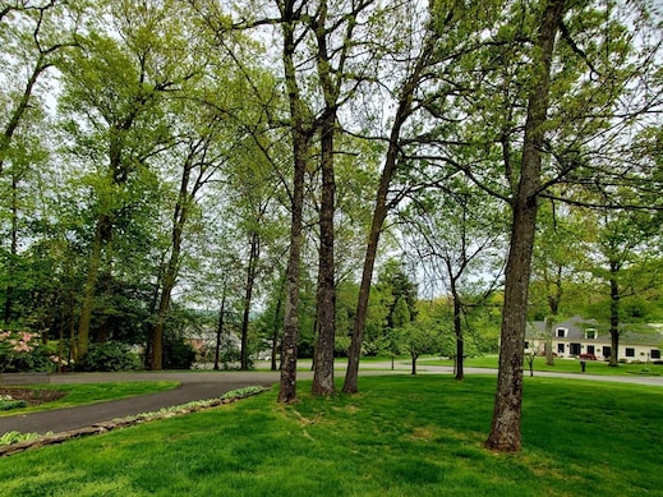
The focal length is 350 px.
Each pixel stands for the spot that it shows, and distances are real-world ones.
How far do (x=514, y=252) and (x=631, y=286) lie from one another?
64.3 feet

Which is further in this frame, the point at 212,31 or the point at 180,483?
the point at 212,31

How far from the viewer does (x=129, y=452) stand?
164 inches

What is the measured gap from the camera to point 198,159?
18660 millimetres

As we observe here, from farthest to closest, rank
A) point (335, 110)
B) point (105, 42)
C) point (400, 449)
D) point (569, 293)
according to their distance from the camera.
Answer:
point (569, 293), point (105, 42), point (335, 110), point (400, 449)

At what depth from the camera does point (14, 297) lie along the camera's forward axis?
596 inches

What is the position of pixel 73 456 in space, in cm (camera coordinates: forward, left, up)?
(399, 306, -246)

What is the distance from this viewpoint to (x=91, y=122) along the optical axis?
1541cm

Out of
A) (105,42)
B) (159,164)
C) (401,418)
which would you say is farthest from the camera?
(159,164)

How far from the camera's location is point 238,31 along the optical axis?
783 cm

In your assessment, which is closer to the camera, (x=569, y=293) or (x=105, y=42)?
(x=105, y=42)

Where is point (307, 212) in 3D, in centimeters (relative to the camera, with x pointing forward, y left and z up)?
(1364, 98, 139)

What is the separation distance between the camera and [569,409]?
26.8 feet

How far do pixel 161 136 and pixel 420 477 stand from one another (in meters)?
17.3

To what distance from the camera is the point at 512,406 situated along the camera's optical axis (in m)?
5.02

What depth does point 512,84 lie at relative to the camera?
5.64 metres

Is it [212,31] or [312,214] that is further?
[312,214]

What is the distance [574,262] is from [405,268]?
14.7 metres

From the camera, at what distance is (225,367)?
19.7 metres

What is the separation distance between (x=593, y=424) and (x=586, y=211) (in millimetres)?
4060

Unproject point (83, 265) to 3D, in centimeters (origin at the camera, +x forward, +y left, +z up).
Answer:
(1377, 1013, -68)

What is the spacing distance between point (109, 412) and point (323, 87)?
815 cm

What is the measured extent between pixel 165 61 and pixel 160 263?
9.55m
